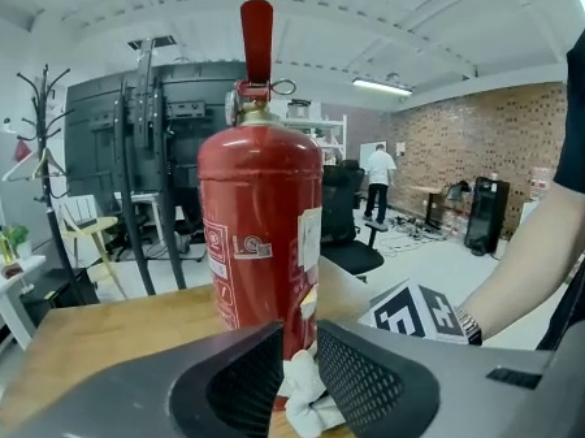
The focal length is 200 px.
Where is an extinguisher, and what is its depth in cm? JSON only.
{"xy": [260, 170], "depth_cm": 14.5}
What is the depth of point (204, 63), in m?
0.827
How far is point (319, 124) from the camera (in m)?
3.299
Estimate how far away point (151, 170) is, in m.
0.828
